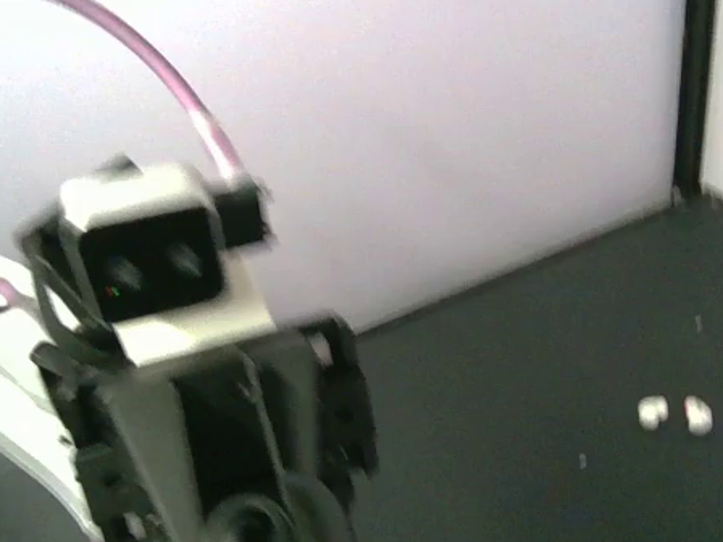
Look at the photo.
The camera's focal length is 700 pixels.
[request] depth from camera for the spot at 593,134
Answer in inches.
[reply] roughly 34.5 in
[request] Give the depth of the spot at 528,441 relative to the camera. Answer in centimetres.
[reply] roughly 65.9 cm
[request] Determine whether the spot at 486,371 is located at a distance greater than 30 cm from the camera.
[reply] yes
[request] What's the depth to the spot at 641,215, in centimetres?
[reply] roughly 92.4 cm
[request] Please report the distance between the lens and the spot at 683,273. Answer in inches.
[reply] roughly 31.8 in
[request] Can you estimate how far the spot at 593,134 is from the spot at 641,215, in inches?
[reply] roughly 5.4 in
